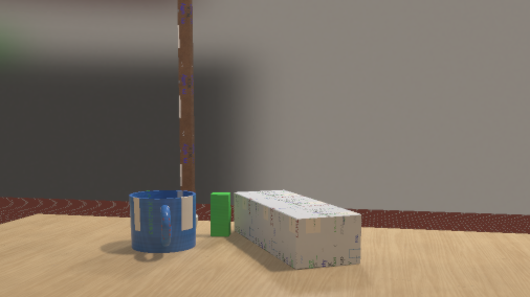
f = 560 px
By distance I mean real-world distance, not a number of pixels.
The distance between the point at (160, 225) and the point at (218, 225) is 0.105 metres.
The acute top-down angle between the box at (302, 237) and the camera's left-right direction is 70°.
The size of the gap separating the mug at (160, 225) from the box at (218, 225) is 0.033 metres.
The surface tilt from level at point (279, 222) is 90°.
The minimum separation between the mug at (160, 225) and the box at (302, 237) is 0.065 metres.
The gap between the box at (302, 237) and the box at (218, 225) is 0.010 metres.
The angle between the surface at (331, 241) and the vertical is 0°.
